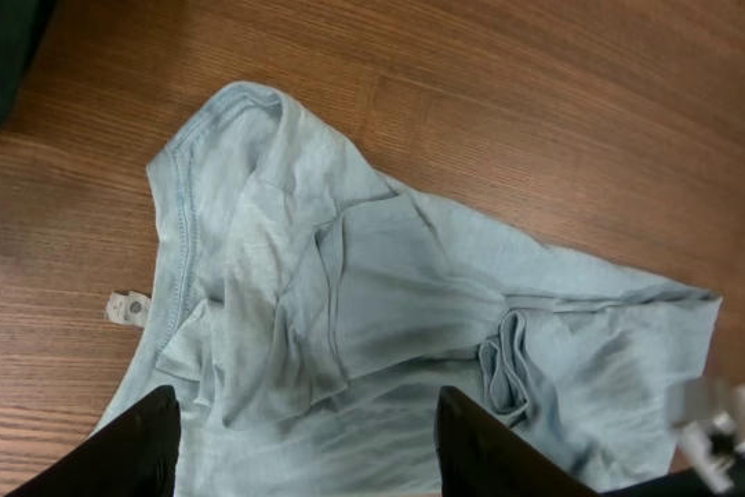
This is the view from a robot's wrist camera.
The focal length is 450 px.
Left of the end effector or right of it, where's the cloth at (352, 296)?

right

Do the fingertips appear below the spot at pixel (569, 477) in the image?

no

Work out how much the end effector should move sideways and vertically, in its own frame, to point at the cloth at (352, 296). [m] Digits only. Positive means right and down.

[0.026, 0.077]

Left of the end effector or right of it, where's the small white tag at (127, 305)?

left

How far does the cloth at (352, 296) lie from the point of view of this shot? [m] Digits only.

0.281

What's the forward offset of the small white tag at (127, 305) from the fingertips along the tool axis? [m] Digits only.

0.131

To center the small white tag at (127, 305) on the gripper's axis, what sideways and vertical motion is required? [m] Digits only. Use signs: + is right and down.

[-0.098, 0.060]

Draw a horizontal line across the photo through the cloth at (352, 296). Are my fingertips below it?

yes

